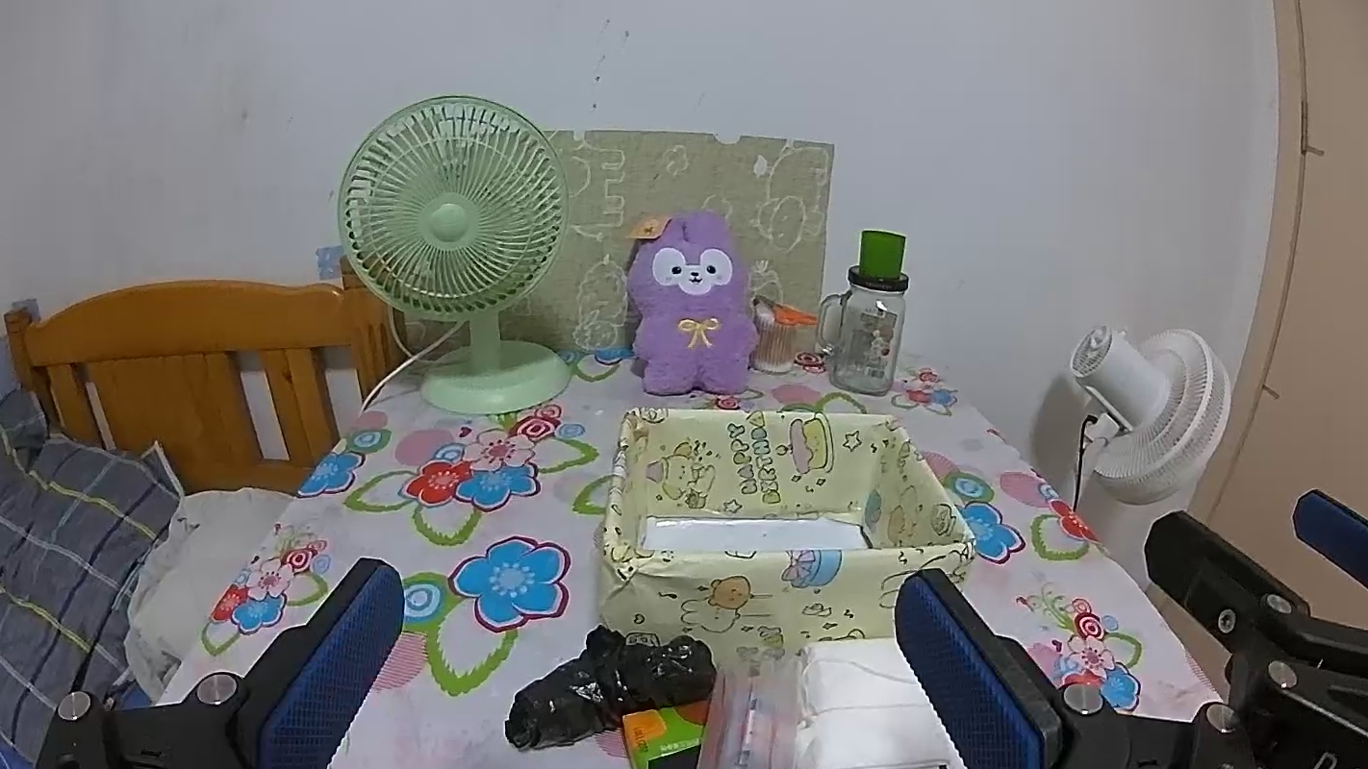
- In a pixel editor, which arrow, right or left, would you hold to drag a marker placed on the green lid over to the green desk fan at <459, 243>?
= left
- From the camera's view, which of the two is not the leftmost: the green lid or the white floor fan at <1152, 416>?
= the white floor fan
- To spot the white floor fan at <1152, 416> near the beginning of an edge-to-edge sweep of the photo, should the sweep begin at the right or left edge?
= right
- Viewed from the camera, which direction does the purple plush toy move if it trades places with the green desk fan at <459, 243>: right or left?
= left
